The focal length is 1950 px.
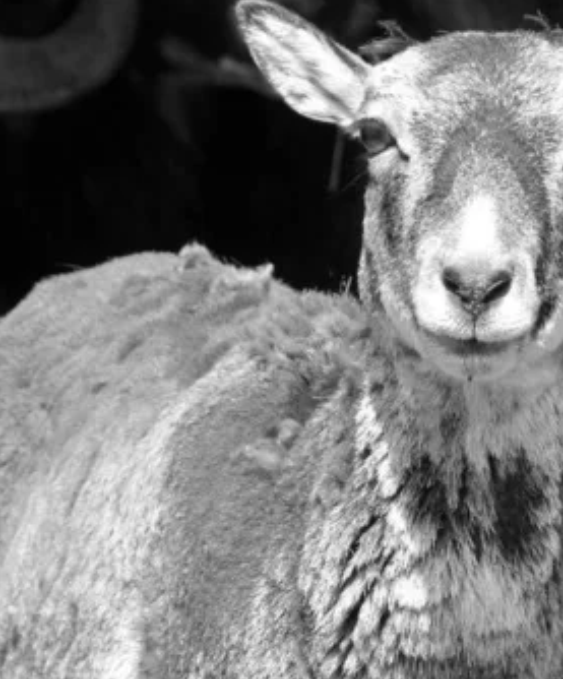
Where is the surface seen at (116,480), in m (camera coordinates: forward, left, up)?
(3.07, 0.26, -0.22)

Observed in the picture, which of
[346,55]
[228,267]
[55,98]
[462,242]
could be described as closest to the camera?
[462,242]

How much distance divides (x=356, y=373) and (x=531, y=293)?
451mm

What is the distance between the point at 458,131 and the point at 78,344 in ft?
3.72

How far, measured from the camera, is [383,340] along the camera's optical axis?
2634mm

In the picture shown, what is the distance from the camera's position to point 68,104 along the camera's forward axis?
5.44 m

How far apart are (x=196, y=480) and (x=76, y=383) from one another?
509 millimetres

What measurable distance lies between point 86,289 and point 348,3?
1.93m

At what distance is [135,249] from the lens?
5.57 m

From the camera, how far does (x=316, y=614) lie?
2659mm

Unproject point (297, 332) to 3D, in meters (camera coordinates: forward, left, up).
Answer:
(3.14, -0.03, 0.01)

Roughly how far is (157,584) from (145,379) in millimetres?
458

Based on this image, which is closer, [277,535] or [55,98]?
[277,535]

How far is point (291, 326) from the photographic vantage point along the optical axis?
10.4ft

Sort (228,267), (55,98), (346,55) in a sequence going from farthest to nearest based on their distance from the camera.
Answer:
(55,98) → (228,267) → (346,55)

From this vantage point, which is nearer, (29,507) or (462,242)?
(462,242)

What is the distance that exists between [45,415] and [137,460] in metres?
0.36

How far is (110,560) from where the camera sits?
2.99m

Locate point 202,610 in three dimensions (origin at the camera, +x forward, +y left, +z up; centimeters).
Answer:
(277, 11, -38)

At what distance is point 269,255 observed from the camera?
18.0 feet

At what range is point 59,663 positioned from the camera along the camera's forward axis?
3.04 meters

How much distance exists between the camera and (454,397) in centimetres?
255

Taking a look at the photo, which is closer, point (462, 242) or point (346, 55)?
point (462, 242)
